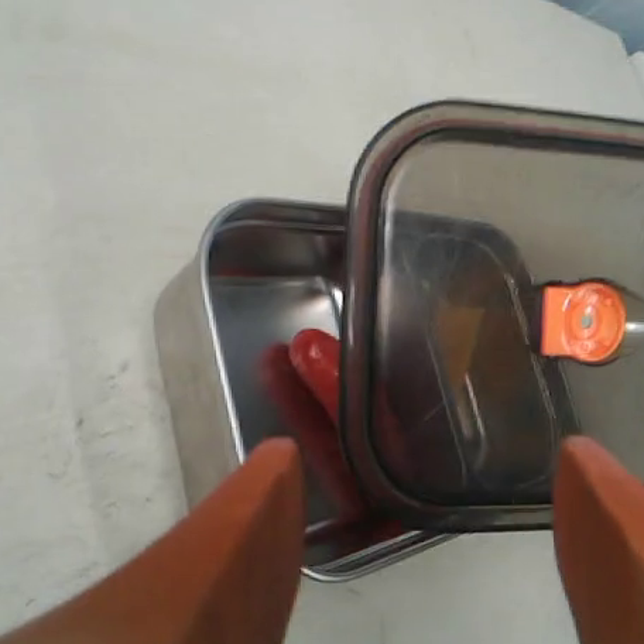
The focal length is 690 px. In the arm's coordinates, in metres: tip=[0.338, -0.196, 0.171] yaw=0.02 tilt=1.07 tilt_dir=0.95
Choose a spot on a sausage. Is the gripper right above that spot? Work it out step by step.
Sausage: pixel (318, 382)
Going straight down, the gripper lands at: (15, 553)
Gap right in the image ≈ 0.105 m
Gap up in the image ≈ 0.080 m
Image right, in the arm's axes = (cos(yaw), sin(yaw)) = (cos(0.02), sin(0.02)) = (1.000, 0.020)
Image up, in the arm's axes = (-sin(yaw), cos(yaw)) = (-0.020, 1.000)
Move = gap right * image right + gap up * image up = 0.105 * (1.000, 0.020) + 0.080 * (-0.020, 1.000) = (0.103, 0.082) m
Target = tip + move = (0.338, -0.196) + (0.103, 0.082) = (0.441, -0.114) m
Length of the move = sqrt(0.103^2 + 0.082^2) = 0.132 m
Lined up (within 0.02 m)? 0.132 >= 0.02, so no
